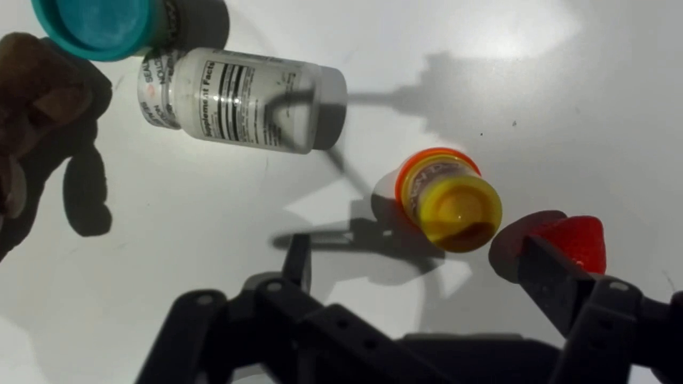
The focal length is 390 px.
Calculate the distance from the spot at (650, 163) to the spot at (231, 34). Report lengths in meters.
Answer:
About 0.251 m, straight-line.
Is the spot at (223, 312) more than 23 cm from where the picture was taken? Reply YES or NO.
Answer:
NO
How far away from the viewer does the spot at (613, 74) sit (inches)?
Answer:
Roughly 8.5 in from the viewpoint.
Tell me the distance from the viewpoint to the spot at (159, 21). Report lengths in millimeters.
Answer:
Around 175 mm.
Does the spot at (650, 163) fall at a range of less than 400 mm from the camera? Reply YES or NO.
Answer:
YES
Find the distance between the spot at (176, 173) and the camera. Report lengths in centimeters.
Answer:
23.7 cm from the camera.
